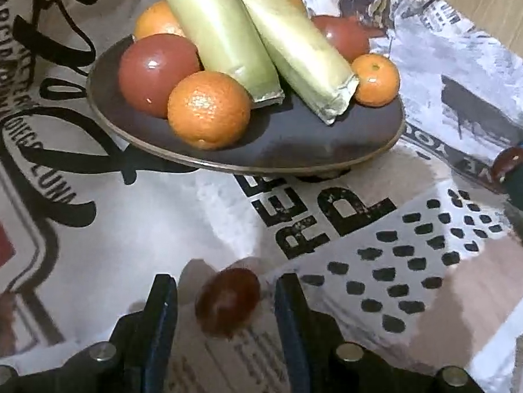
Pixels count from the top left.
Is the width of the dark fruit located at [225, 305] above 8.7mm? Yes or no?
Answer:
yes
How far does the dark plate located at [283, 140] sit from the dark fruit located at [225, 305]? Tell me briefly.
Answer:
My estimate is 97mm.
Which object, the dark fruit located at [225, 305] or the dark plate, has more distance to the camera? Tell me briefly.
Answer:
The farther one is the dark plate.
